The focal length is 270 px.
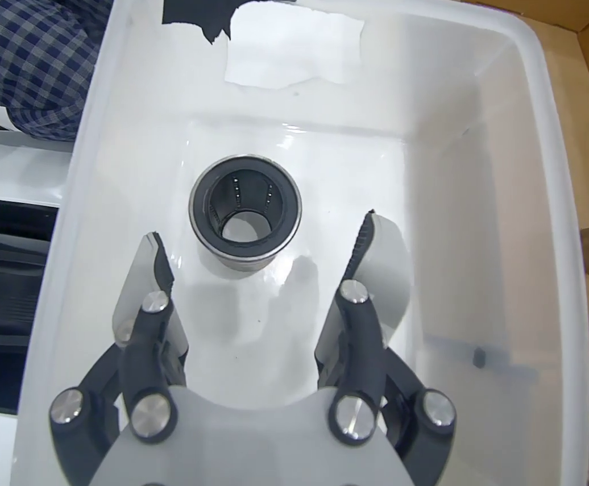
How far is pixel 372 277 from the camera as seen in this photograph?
9.9 cm

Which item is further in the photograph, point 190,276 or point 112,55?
point 190,276

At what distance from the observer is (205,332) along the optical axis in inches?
6.85

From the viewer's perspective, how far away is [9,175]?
36.9cm

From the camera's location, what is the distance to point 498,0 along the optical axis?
25.0 cm

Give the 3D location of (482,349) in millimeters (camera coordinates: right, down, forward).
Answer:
(91, 52, 140)

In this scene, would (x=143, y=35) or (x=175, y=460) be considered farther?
(x=143, y=35)

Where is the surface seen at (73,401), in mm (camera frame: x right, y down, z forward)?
(-55, 40, 61)

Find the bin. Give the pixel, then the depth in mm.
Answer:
(531,111), 123 mm

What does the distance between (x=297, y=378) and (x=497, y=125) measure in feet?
0.603

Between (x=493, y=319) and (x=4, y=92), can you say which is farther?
(x=4, y=92)

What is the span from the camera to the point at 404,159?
21.5cm

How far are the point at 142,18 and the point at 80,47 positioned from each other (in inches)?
11.66

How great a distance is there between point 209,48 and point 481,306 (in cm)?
19.7

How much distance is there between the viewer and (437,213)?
18.3cm

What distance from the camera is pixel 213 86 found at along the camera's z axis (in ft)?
0.549

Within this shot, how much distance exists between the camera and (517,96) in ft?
0.426

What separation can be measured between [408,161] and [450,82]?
0.203 ft
